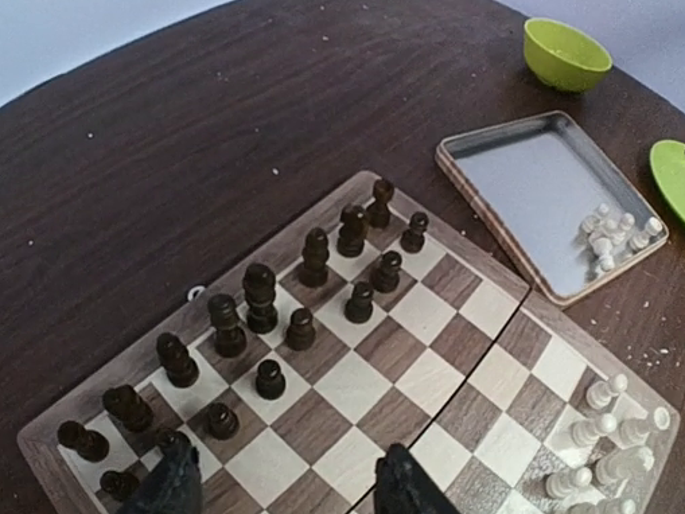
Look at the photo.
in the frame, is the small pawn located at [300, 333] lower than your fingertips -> No.
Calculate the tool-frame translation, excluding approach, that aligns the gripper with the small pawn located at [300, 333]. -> The in-plane displacement from the gripper axis to the small pawn located at [300, 333] amounts to 0.006 m to the right and 0.054 m down.
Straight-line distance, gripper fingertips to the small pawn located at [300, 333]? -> From the fingertips, the distance to the small pawn located at [300, 333] comes to 0.134 m.
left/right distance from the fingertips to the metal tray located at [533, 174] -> Measured sideways from the fingers, the position of the metal tray located at [533, 174] is 0.216 m to the right.
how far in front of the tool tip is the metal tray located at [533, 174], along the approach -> In the pointing direction, the distance still to close between the jaws and the metal tray located at [533, 174] is 0.285 m.
